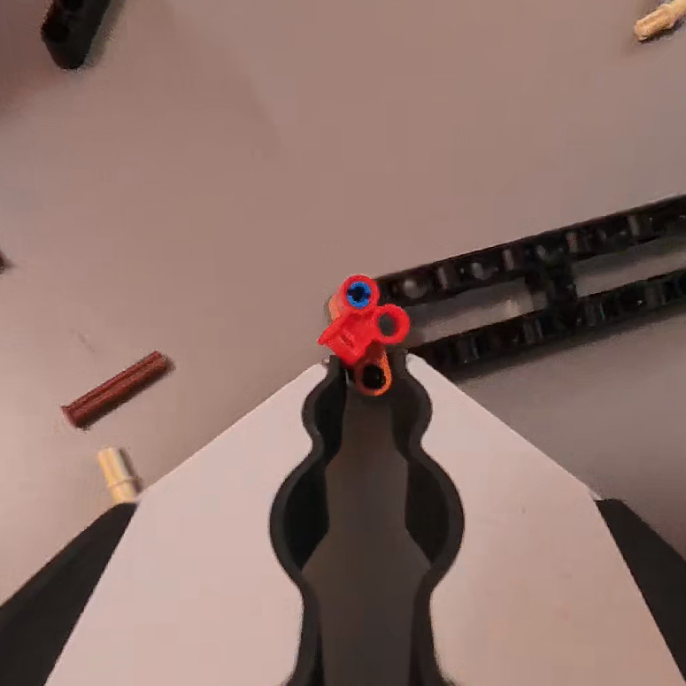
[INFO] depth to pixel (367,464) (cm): 15.9
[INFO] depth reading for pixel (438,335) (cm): 16.8
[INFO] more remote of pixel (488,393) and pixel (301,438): pixel (488,393)
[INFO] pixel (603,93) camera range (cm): 18.7
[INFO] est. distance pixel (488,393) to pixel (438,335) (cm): 1.8
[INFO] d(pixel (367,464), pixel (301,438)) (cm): 5.5
